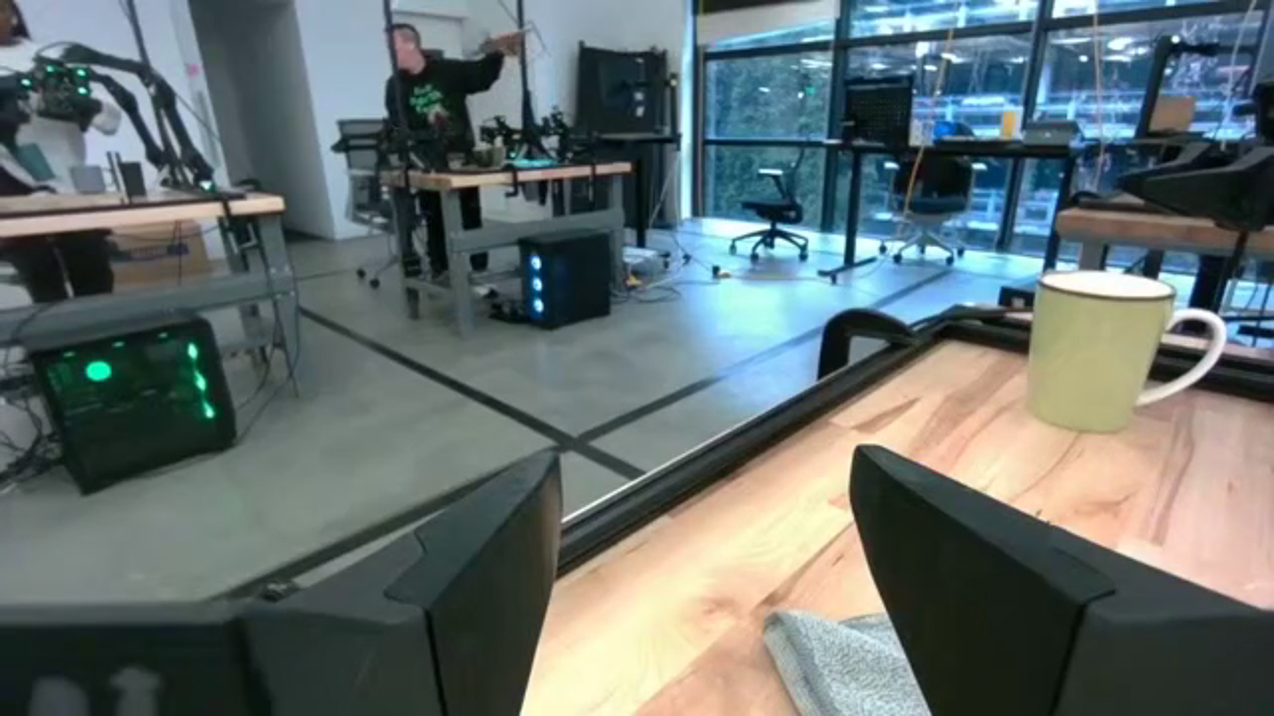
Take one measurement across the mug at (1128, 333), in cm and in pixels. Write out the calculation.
Actual size ≈ 12.8 cm
Opposite edges: (1117, 431), (1136, 277)
Apparent size = √((1136 - 1117)² + (431 - 277)²) = 155 px
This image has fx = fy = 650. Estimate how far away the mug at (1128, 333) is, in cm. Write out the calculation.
Distance = focal length × actual size / apparent size = 650 × 12.8 / 155 = 53.7 cm
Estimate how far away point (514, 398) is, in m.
2.762
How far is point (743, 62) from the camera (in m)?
5.305
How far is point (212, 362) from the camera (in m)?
2.352
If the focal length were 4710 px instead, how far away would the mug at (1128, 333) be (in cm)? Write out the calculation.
Distance = focal length × actual size / apparent size = 4710 × 12.8 / 155 = 389.0 cm
